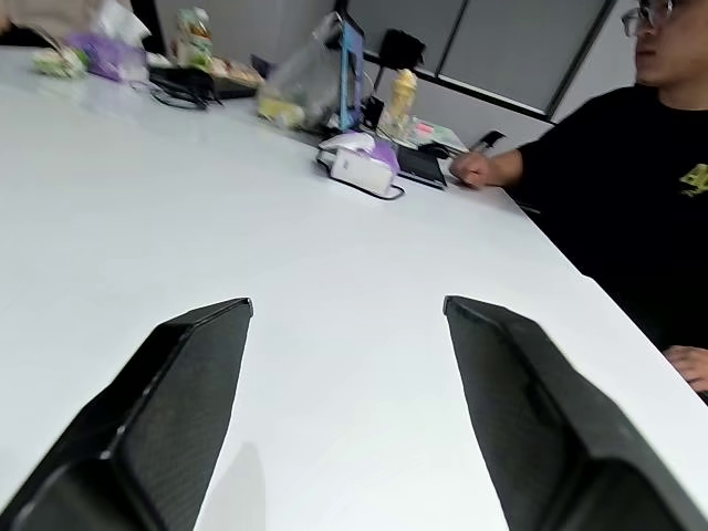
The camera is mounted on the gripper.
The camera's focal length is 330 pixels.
From the camera's point of view, is the surface at [568, 279] more than 700 mm away? (yes/no) -> no
What's the depth of the surface at [361, 443] in this frame (mm)? -> 175 mm
Estimate how far the surface at [376, 475] lies from the surface at [235, 357] in the physical scene. I need it in mm. -> 111 mm
